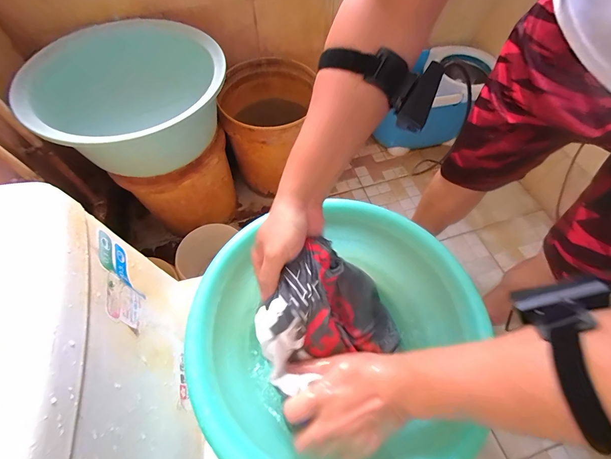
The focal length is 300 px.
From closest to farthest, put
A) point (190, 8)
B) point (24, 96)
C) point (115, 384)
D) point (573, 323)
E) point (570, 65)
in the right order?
point (573, 323) < point (115, 384) < point (570, 65) < point (24, 96) < point (190, 8)

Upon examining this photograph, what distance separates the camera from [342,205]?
1.484ft

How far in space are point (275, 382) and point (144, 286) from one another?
0.220 meters

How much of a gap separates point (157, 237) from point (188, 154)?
1.761 ft

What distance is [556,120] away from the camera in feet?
1.375

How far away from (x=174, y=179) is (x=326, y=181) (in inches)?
21.76

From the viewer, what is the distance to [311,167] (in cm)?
33.1

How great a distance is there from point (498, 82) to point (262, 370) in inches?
23.23

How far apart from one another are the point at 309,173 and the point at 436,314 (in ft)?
0.872

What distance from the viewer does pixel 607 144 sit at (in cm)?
38.1

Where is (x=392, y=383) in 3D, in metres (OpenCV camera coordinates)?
(0.090, 0.160, 0.308)

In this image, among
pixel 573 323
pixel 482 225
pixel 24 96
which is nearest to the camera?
pixel 573 323

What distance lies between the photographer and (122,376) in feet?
0.961

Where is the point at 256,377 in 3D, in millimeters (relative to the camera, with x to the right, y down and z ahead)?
(-71, 213, 426)

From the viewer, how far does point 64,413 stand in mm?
211

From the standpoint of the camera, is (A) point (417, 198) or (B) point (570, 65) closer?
(B) point (570, 65)

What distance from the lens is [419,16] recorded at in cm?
29.0

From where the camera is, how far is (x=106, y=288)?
0.305 metres

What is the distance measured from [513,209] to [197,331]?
1.159 metres

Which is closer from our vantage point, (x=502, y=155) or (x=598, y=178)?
(x=598, y=178)

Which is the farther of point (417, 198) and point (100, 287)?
point (417, 198)

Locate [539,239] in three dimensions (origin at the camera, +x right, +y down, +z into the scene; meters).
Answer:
(0.833, 0.035, 1.063)

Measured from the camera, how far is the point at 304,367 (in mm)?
345
